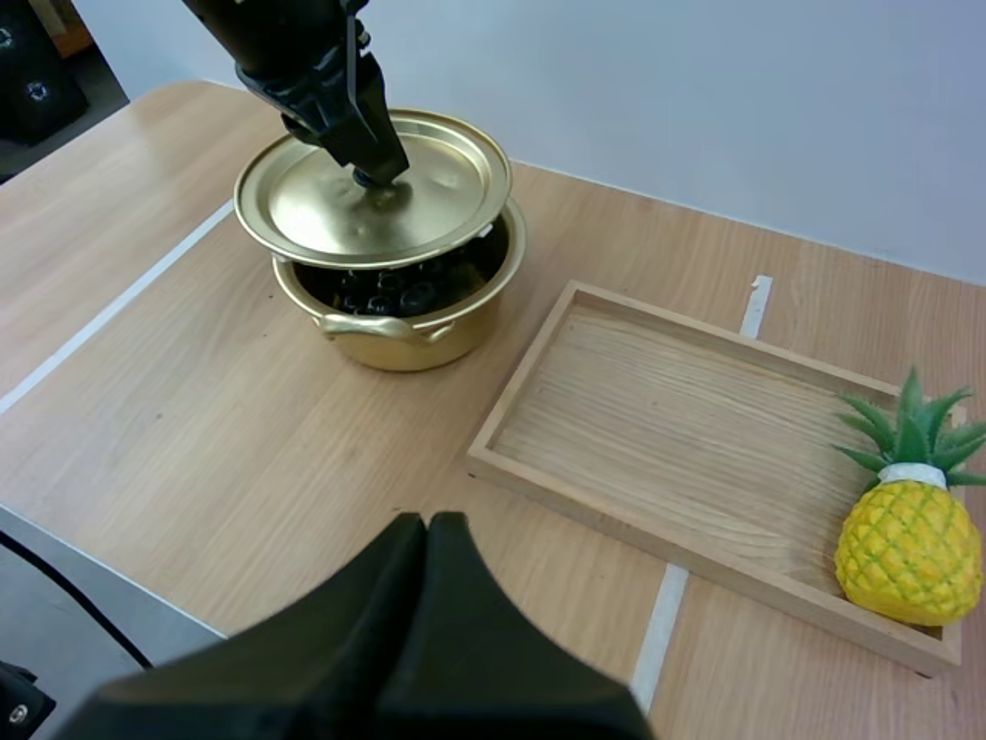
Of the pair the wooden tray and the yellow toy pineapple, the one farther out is the wooden tray.
